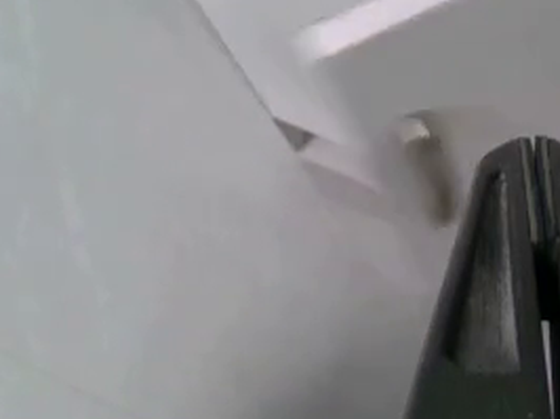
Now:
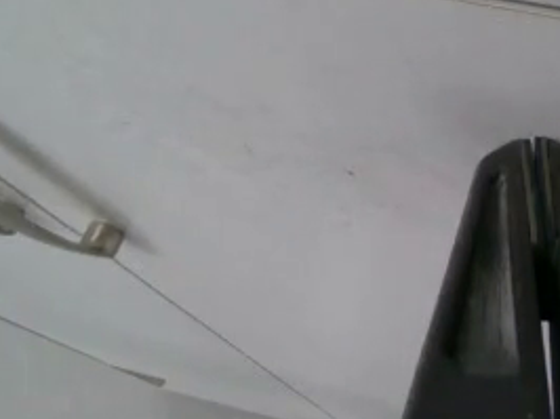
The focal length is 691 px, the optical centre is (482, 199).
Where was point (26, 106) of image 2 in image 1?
out of view
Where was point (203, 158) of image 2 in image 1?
out of view
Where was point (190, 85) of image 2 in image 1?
out of view
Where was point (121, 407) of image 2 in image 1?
[265, 161]
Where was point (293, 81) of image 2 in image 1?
out of view
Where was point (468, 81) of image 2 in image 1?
out of view
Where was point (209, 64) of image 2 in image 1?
out of view
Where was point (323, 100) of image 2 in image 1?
out of view
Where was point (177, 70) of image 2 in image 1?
out of view
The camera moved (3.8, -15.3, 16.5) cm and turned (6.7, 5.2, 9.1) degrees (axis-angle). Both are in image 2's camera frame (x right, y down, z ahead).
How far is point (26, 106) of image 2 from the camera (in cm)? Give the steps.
Same point in image 1: out of view, so can't triangulate
Depth ≈ 19.0 cm
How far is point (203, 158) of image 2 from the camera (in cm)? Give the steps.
Same point in image 1: out of view, so can't triangulate
Depth ≈ 19.3 cm
